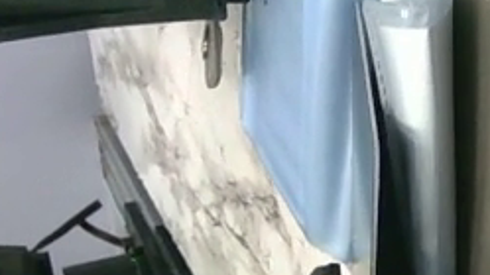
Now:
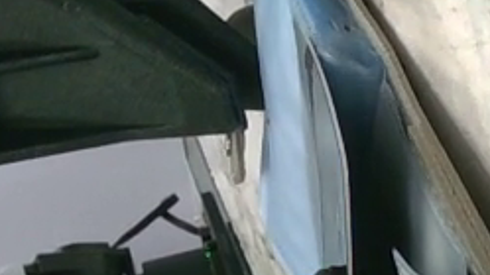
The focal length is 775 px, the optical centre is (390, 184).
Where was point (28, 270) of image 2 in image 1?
out of view
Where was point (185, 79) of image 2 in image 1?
out of view
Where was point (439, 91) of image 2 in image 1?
out of view
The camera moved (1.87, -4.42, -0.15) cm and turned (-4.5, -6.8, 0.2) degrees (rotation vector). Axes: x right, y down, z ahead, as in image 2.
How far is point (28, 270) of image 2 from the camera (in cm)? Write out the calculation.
Match in image 1: out of view, so can't triangulate
Estimated depth ≈ 52.9 cm
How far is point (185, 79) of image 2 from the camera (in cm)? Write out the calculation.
Match in image 1: out of view, so can't triangulate
Estimated depth ≈ 18.3 cm
